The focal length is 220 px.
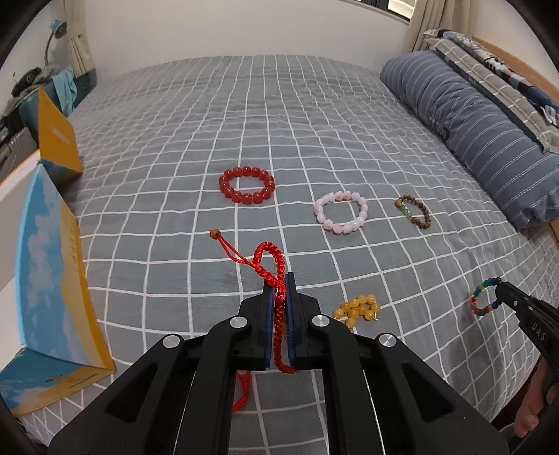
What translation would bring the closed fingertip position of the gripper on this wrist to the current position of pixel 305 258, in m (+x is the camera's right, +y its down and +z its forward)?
(0.028, -0.006, 0.089)

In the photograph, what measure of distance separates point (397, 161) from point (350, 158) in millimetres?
113

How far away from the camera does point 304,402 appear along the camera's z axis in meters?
0.136

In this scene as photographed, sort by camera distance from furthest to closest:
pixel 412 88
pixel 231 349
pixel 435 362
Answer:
pixel 412 88, pixel 435 362, pixel 231 349

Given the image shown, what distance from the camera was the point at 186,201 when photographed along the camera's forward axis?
26.0 cm

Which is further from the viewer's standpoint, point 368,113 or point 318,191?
point 368,113

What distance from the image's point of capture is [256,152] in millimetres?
343

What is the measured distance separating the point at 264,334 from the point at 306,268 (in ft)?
0.476

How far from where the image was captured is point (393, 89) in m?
0.688

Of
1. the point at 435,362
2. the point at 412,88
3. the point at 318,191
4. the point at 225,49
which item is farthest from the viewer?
the point at 225,49

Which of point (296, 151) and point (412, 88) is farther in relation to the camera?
point (412, 88)

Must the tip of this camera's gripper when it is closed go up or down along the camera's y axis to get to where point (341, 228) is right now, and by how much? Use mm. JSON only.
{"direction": "up", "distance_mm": 36}

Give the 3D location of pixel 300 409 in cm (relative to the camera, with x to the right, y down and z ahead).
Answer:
(1.8, 14.9, 13.2)

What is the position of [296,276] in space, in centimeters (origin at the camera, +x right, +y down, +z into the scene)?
(1.8, 4.5, 20.5)

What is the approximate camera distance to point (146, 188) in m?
0.270

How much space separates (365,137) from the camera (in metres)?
0.430

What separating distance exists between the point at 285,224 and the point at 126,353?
0.222 meters

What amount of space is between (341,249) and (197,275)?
156 mm

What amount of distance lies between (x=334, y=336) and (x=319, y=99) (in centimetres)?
65.8

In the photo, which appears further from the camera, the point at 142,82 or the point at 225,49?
the point at 225,49

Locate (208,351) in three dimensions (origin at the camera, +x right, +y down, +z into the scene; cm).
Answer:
(-2.2, 3.8, 5.7)

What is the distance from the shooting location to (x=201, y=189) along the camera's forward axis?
0.277m

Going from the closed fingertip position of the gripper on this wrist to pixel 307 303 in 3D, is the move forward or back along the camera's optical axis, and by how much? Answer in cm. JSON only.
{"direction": "back", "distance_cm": 3.9}

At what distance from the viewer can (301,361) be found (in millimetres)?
63

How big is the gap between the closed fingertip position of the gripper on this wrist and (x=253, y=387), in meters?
0.099

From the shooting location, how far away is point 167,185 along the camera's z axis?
0.276 metres
